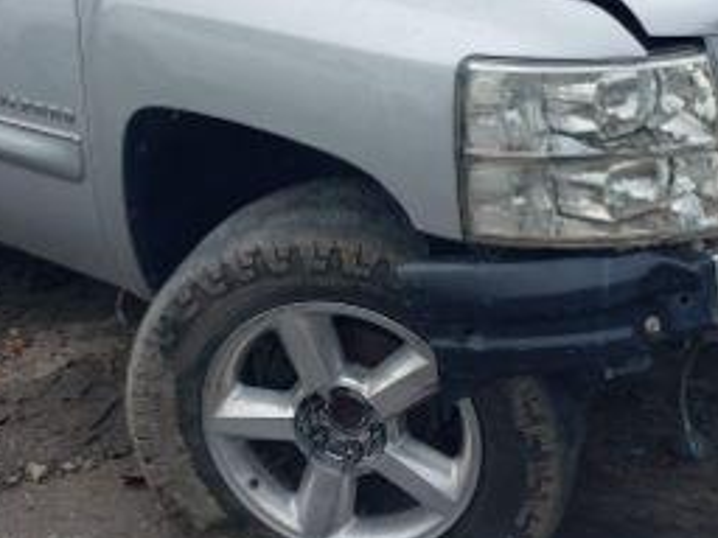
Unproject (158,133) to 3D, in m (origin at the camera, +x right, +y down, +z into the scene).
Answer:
(-0.44, -0.30, 3.22)

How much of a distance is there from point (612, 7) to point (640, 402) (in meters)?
1.60

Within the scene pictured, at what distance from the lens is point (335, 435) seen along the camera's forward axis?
3053 millimetres

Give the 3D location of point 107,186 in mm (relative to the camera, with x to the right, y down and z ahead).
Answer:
(-561, -185, 3328)

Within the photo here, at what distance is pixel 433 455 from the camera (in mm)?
3034

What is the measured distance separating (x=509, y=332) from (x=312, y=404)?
2.02 ft

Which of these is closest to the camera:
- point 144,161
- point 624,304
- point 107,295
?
point 624,304

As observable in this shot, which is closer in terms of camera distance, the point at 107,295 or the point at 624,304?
the point at 624,304

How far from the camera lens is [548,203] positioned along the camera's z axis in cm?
253

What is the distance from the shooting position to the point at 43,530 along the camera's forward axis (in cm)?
350

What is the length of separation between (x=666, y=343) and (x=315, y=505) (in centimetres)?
91

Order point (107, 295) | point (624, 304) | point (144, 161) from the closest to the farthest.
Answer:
point (624, 304), point (144, 161), point (107, 295)

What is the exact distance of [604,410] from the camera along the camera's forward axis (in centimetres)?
386

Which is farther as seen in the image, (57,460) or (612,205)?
(57,460)

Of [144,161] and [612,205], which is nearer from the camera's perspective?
[612,205]

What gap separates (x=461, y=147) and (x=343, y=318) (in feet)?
1.96

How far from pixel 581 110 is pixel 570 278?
282 mm

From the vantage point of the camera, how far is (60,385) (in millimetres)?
4198

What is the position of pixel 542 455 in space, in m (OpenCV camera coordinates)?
(0.35, 0.36, 2.90)

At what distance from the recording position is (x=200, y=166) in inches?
133

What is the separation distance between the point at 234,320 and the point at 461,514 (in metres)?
0.60

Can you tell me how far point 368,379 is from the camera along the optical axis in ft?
9.73

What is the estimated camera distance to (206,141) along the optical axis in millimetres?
3297
